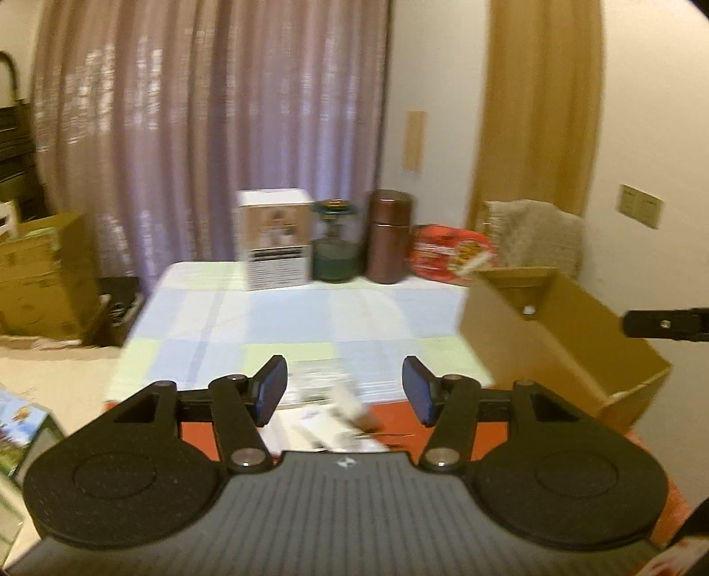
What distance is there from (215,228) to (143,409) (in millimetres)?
1543

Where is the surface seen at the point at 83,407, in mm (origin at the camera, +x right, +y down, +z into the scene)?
(-667, 316, 595)

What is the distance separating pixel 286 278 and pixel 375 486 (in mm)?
647

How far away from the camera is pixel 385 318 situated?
62.3cm

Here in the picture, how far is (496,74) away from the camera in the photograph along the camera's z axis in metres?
0.659

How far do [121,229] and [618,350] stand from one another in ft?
6.341

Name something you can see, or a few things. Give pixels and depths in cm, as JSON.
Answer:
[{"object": "white carton", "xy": [273, 238], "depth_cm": 63.4}, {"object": "table", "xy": [275, 320], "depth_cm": 58.8}]

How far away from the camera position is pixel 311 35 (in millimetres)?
1186

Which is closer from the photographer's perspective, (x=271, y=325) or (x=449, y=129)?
(x=271, y=325)

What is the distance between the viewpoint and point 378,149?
1478 mm

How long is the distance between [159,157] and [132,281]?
2.162ft

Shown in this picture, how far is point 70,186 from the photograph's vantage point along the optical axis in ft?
3.938

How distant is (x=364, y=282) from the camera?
74.4 cm

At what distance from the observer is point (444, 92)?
869mm

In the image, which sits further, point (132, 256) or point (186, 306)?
point (132, 256)

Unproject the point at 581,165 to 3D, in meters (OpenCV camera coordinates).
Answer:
(0.764, -0.382, 0.831)

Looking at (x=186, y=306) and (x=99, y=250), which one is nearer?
(x=186, y=306)

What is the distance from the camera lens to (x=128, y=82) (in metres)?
1.075
